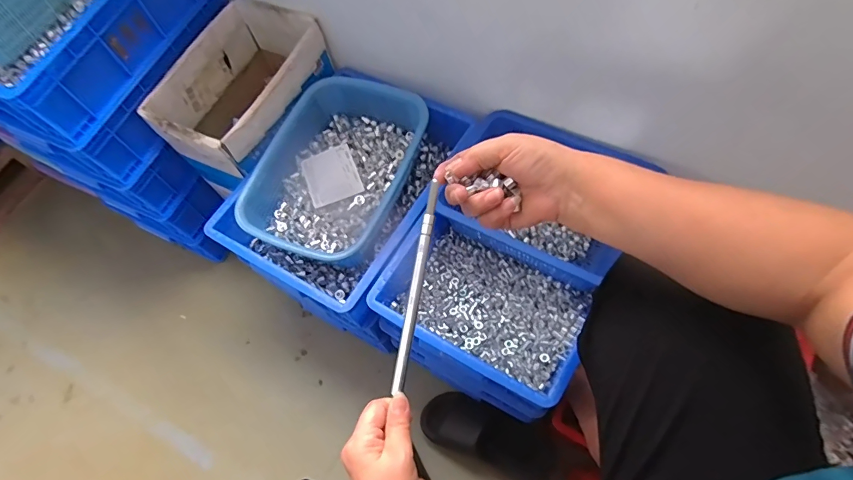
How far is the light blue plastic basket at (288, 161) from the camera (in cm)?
74.5
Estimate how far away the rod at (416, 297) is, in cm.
39.5
